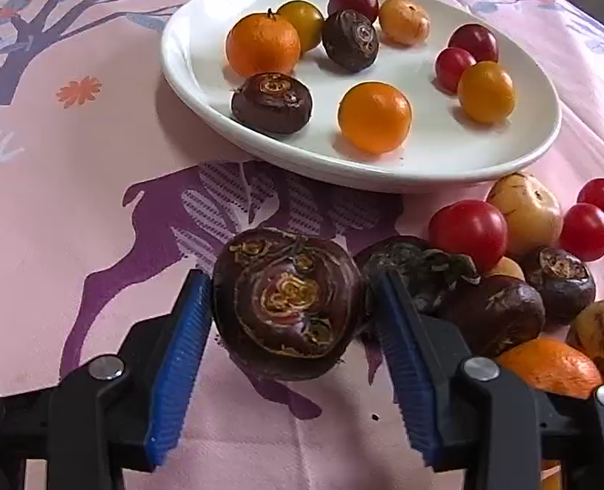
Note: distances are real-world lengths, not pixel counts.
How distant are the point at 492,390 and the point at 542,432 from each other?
0.51 inches

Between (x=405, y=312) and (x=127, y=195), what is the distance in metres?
0.158

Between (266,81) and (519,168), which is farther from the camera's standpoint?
(266,81)

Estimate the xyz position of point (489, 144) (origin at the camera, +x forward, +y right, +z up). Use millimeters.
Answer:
(249, 111, 56)

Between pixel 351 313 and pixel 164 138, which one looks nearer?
pixel 351 313

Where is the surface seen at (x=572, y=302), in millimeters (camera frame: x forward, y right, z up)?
(170, 115, -29)

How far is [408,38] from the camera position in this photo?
0.314 meters

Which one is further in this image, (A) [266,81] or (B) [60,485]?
(A) [266,81]

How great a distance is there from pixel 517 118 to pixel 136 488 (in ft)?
0.928

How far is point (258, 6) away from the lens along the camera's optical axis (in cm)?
31.8

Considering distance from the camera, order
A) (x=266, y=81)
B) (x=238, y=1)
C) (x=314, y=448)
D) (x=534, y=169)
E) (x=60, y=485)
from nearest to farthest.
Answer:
(x=60, y=485)
(x=314, y=448)
(x=266, y=81)
(x=534, y=169)
(x=238, y=1)

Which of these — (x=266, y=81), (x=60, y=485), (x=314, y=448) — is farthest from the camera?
(x=266, y=81)

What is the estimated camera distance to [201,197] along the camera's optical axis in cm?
21.5

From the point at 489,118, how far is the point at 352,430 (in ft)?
0.631

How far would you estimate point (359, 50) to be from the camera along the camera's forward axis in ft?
0.893

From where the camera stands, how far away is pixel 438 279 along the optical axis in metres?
0.153

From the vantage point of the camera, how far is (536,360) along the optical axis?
134 millimetres

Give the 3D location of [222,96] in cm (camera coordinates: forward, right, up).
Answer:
(25.2, -4.6, 8.6)

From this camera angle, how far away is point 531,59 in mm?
281

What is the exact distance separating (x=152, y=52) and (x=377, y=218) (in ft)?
0.668

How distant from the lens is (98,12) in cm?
33.4

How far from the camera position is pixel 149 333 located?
0.095 metres

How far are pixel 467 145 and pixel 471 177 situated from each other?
70 mm
